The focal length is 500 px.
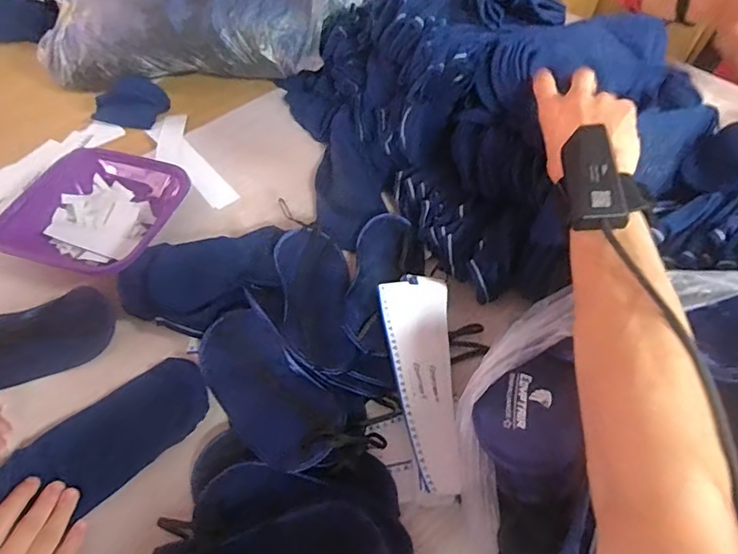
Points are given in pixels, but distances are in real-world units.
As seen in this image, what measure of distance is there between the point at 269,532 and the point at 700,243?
43.5cm

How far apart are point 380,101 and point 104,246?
15.11 inches

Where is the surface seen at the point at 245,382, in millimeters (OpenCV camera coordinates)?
(-123, 105, 496)

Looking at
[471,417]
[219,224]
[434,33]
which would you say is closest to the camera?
[471,417]

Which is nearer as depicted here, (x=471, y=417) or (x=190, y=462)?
(x=471, y=417)

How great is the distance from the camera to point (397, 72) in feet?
1.923

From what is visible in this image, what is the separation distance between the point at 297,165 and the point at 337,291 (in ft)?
0.798

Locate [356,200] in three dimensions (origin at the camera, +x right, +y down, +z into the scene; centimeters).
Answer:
(-1.7, -9.9, 64.7)

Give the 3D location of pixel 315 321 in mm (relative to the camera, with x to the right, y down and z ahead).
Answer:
(-55, 46, 507)

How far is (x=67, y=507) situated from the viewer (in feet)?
1.401

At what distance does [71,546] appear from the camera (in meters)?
0.409

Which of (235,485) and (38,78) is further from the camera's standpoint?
(38,78)

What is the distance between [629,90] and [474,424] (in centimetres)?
37.9

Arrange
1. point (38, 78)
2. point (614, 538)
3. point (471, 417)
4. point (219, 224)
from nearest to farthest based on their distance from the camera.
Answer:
point (614, 538), point (471, 417), point (219, 224), point (38, 78)

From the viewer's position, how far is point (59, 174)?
25.23 inches

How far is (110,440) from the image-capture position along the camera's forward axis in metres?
0.473

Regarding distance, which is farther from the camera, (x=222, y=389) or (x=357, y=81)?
(x=357, y=81)

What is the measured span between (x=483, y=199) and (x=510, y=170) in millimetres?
40

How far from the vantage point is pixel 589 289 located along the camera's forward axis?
33.2cm

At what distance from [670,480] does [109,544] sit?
42.2 centimetres

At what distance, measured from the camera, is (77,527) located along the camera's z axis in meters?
0.420

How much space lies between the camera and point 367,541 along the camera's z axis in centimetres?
38.9

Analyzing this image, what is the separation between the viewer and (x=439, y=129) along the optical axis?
0.591 m
